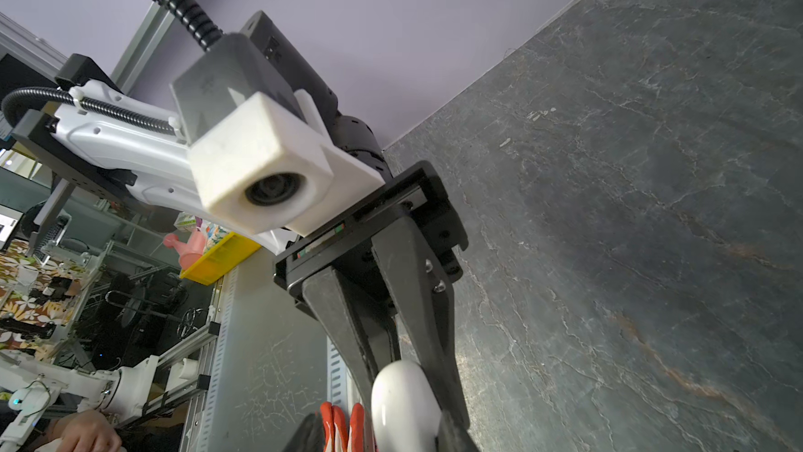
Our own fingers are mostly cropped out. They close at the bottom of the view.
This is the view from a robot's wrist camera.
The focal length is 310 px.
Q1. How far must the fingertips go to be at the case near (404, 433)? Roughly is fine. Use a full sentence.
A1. The separation between the fingertips and the case near (404, 433) measures 0.01 metres.

